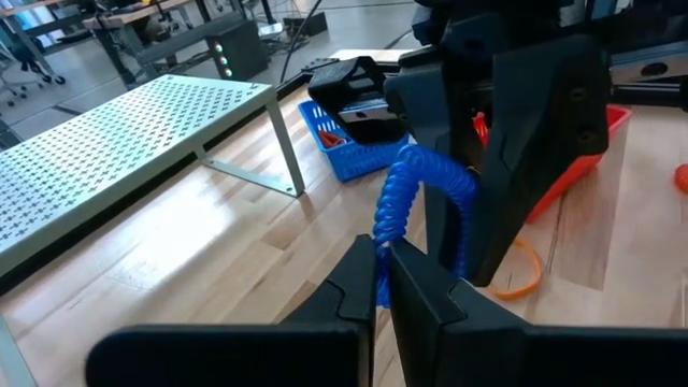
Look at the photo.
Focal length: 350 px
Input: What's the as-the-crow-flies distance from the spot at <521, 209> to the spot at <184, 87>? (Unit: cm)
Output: 40.2 centimeters
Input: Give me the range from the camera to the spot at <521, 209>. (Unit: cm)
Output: 11.9 centimeters
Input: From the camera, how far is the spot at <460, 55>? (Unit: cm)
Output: 13.8 centimeters
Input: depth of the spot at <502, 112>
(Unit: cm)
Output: 11.8 centimeters
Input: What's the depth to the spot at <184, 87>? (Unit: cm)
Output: 40.6 centimeters
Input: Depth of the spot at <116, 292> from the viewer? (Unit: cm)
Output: 35.8 centimeters
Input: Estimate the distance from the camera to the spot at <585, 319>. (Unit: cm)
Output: 24.4 centimeters
